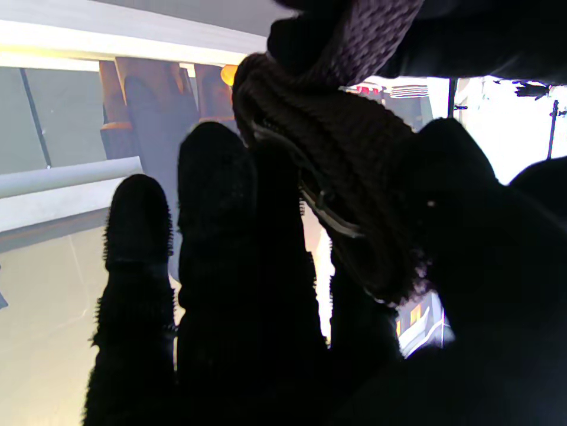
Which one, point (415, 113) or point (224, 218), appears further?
point (415, 113)

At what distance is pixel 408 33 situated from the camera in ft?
0.380

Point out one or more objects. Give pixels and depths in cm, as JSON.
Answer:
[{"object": "small coil", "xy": [335, 178], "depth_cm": 10.0}]

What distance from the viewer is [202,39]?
1.329 feet

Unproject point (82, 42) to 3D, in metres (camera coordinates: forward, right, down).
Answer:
(0.302, -0.193, -0.163)

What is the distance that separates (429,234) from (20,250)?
12.63 inches

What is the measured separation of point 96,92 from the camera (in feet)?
1.022

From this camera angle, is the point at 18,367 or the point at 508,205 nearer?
the point at 508,205

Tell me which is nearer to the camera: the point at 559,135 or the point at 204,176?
the point at 204,176

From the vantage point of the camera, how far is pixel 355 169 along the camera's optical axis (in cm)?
9.5

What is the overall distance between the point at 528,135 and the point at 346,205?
13.083 ft

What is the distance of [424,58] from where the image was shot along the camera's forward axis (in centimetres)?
12.0

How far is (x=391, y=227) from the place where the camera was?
0.091 meters

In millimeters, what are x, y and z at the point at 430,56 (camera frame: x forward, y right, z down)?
(119, 54, -57)

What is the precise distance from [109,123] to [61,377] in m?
0.243

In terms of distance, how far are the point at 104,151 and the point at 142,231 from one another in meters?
0.265

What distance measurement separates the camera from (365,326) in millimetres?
118

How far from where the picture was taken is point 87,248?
0.303m
